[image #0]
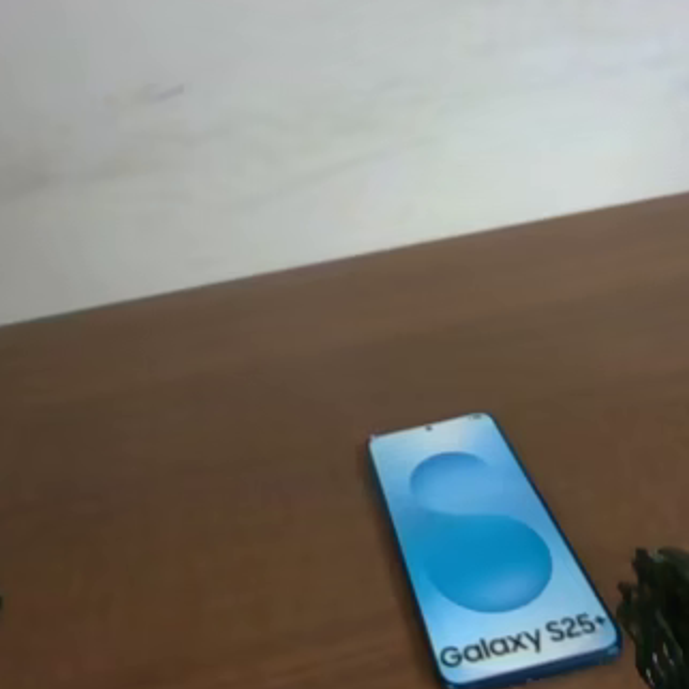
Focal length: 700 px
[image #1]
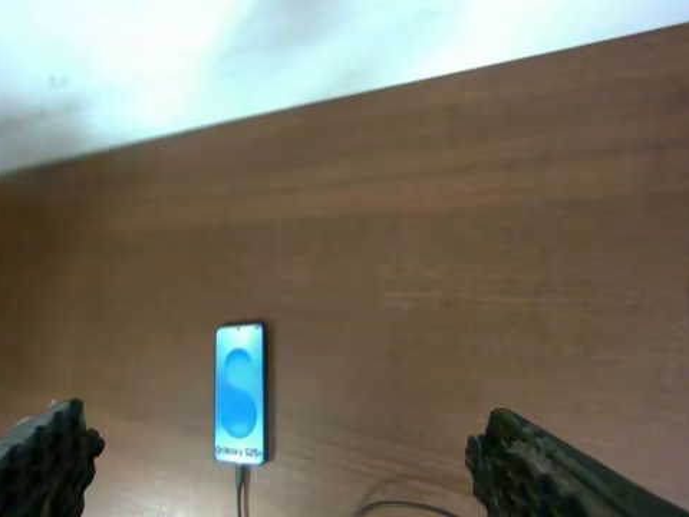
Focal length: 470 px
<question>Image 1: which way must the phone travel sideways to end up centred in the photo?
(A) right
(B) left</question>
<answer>A</answer>
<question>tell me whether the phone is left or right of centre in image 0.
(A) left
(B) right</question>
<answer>B</answer>
